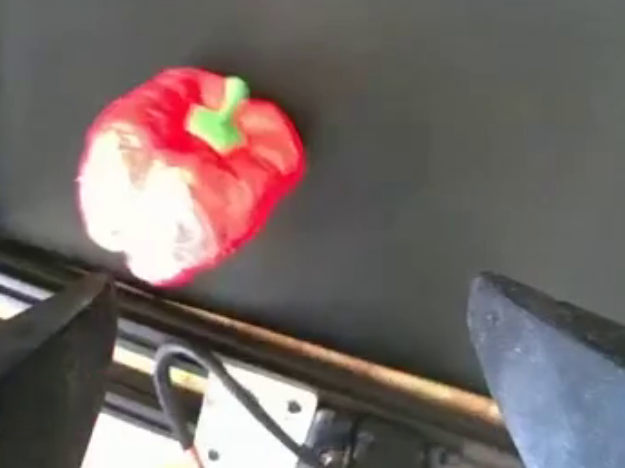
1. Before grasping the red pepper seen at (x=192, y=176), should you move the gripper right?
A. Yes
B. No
B. No
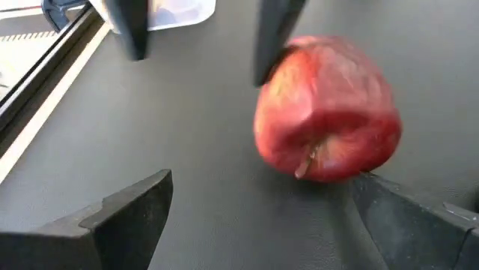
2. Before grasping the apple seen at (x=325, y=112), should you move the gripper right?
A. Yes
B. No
A. Yes
